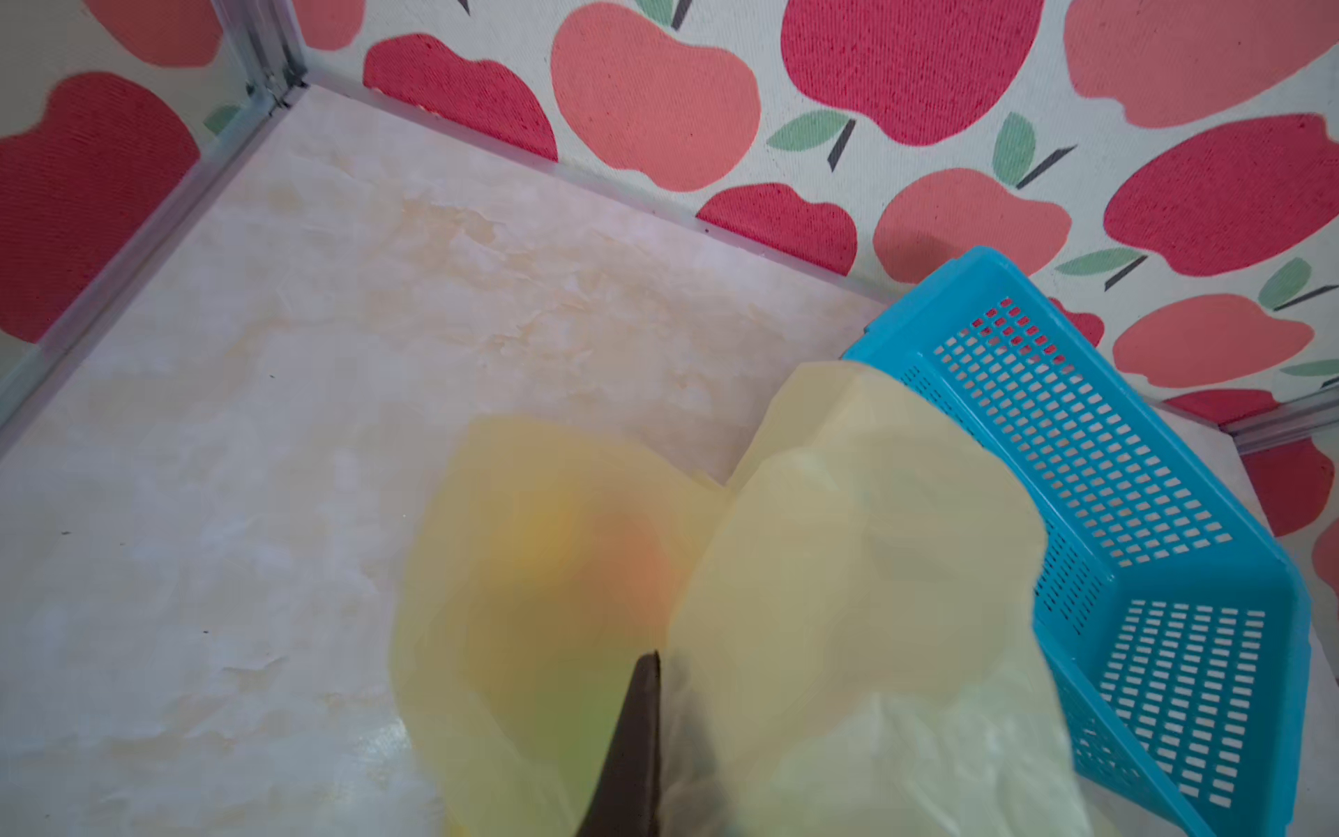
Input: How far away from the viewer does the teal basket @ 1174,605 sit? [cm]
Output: about 39.9 cm
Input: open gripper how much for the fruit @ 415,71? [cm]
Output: about 6.1 cm
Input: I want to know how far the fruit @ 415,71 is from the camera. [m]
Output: about 0.427 m
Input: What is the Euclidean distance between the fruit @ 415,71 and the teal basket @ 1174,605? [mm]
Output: about 796 mm
